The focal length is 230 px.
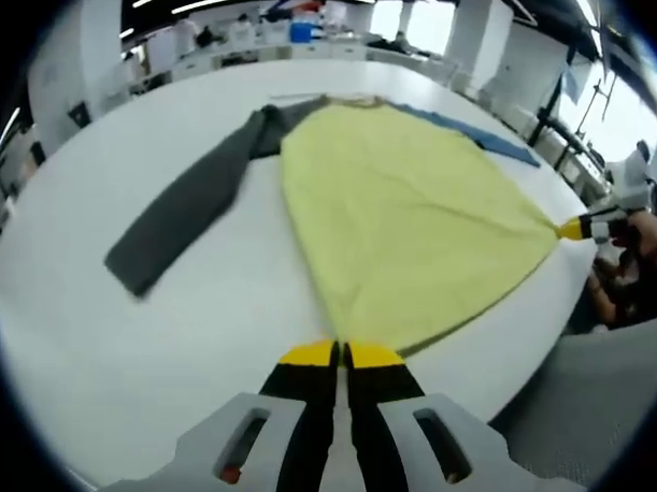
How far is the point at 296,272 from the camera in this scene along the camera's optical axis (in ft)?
0.548

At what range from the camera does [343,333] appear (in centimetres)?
13.5

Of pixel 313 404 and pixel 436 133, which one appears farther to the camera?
pixel 436 133

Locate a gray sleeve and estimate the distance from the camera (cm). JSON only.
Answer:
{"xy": [185, 207], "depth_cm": 19.3}

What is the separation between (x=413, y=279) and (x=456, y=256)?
0.054 metres

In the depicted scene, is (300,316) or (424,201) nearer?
(300,316)

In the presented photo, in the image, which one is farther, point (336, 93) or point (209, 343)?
point (336, 93)

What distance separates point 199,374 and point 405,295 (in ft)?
0.508

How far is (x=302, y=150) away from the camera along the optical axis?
24.9cm

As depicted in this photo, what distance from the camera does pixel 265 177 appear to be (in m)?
0.228

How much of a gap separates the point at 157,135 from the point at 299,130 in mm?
289

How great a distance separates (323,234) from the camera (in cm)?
18.4

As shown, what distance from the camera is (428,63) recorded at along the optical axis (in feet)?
5.776

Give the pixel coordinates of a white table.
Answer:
(115, 336)

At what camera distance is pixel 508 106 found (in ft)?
8.936

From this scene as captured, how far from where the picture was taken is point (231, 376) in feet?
0.390

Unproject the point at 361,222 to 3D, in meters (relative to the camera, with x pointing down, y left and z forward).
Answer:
(-0.020, -0.028, 0.191)

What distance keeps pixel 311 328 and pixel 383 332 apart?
1.84 inches

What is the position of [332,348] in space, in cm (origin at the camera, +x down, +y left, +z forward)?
(4.8, -0.2, 9.9)

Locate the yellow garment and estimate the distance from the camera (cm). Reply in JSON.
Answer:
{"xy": [405, 207], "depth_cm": 20.9}
